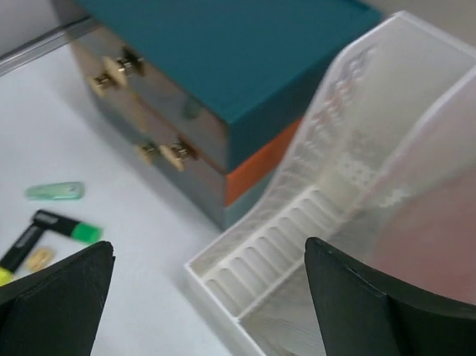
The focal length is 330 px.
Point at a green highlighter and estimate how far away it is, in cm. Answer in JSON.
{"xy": [66, 191], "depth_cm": 49.6}
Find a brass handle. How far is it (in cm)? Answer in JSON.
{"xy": [177, 153], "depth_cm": 38.9}
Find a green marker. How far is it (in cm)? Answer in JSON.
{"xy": [85, 232], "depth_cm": 46.3}
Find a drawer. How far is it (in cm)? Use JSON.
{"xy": [129, 69], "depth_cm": 35.3}
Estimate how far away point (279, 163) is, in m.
0.431
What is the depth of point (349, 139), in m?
0.414
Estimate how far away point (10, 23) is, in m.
0.715
